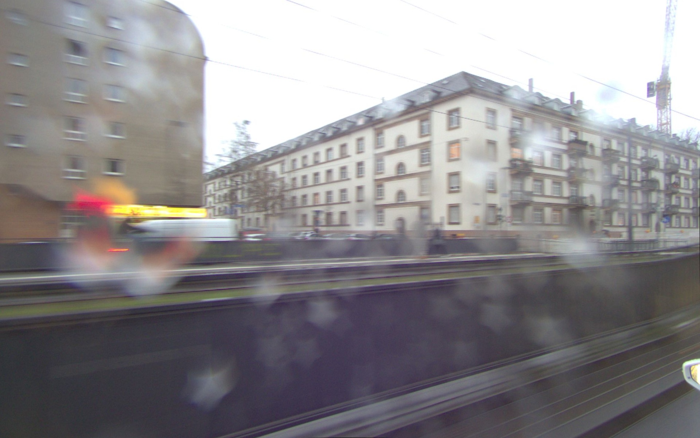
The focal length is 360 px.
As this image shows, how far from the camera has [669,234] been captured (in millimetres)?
32354

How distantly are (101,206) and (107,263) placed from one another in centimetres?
2217

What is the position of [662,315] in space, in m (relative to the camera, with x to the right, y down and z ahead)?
(4.12, 1.20, 4.77)

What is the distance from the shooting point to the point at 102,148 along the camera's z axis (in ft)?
88.8

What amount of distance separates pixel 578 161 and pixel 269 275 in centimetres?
4710

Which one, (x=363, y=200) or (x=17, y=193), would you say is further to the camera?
(x=363, y=200)

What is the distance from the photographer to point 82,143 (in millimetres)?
26468

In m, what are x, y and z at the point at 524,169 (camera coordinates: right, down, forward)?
(18.93, -5.49, 39.44)

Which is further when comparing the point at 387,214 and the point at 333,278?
the point at 387,214

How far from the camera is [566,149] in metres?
43.6

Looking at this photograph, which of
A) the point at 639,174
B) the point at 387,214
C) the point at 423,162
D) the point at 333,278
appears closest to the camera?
the point at 333,278

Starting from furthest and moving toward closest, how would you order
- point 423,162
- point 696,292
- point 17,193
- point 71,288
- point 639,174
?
point 639,174 > point 423,162 > point 17,193 > point 71,288 > point 696,292

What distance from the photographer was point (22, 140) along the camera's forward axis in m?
24.8

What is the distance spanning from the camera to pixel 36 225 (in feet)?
85.6

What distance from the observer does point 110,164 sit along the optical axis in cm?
3006

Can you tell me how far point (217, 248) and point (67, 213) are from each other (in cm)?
2232

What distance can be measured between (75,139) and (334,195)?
106ft

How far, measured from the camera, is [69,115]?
86.2 ft

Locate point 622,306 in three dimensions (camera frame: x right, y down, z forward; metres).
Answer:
(3.10, 0.93, 4.11)

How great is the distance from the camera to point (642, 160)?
173 ft

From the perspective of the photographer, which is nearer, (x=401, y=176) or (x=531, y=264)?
(x=531, y=264)

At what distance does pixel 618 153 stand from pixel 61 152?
208 feet

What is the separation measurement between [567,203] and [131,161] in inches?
1813
